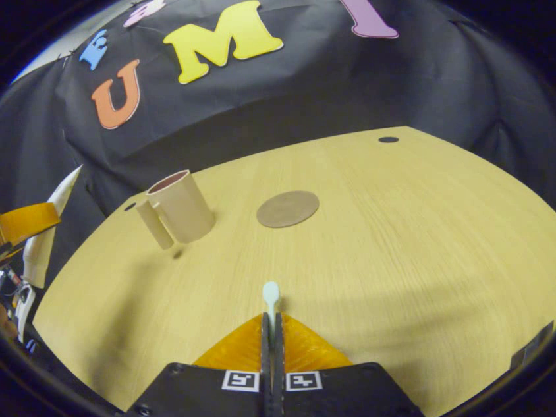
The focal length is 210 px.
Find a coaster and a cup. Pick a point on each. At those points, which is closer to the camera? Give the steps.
Coaster: at (292, 205), depth: about 28.5 cm
Cup: at (176, 213), depth: about 25.3 cm
Comparison: 25.3 < 28.5
Closer to the camera: cup
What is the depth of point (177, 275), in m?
0.224
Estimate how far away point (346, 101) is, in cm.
46.6
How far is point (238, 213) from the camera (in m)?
0.312
